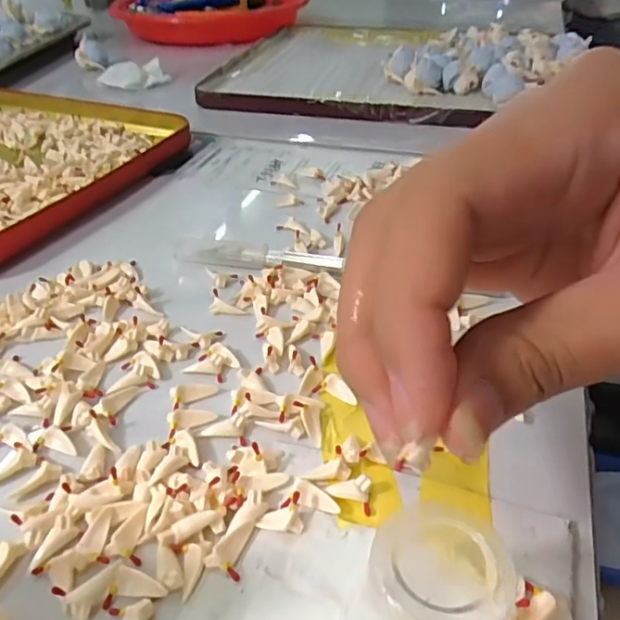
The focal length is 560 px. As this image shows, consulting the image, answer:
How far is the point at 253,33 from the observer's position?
24.09 inches

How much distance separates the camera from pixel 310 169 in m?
0.342

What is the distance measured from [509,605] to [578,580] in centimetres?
2.4

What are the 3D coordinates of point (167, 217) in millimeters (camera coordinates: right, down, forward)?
(-81, -52, 323)

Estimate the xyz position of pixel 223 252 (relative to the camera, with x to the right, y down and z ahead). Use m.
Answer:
(-0.040, -0.026, 0.263)

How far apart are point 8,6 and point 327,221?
499 mm

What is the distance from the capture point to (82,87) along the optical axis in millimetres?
538

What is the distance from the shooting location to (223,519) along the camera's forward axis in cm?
15.5

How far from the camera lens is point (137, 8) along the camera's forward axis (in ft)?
2.078

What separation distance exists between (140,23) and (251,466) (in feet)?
1.890

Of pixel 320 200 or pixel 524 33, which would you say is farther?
pixel 524 33

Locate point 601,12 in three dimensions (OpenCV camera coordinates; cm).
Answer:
(59.9, -60.9, 116.4)

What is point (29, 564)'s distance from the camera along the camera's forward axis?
150mm

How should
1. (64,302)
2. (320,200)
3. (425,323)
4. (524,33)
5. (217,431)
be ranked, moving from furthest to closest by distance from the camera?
(524,33) → (320,200) → (64,302) → (217,431) → (425,323)

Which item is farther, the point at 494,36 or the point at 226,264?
the point at 494,36

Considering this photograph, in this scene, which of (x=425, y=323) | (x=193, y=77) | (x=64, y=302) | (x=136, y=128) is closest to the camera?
(x=425, y=323)

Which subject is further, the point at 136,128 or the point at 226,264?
the point at 136,128

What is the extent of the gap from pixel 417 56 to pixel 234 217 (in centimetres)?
23.9

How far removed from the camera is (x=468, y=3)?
0.863 metres

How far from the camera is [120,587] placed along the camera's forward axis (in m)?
0.140

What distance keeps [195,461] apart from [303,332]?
0.225ft

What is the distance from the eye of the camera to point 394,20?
98.3 centimetres

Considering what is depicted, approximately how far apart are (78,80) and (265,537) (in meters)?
0.517
